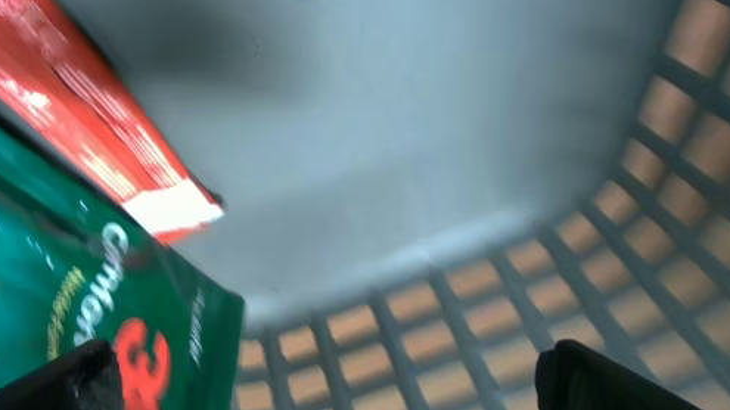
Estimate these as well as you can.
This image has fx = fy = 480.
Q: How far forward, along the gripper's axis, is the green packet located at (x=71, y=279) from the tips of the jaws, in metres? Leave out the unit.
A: 0.044
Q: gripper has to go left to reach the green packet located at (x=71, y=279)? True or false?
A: true
